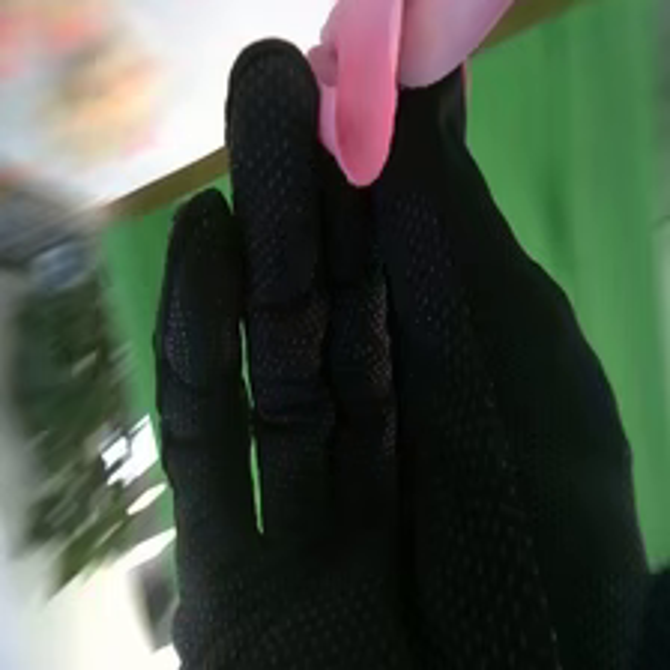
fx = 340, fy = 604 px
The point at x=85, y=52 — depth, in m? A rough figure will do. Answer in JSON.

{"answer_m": 0.20}

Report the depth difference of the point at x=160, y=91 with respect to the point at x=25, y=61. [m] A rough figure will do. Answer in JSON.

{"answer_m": 0.06}

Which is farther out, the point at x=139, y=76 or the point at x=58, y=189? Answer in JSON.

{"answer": "point at x=58, y=189"}

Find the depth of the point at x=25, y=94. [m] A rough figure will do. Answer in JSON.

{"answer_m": 0.21}

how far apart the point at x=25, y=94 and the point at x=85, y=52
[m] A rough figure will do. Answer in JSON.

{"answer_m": 0.04}

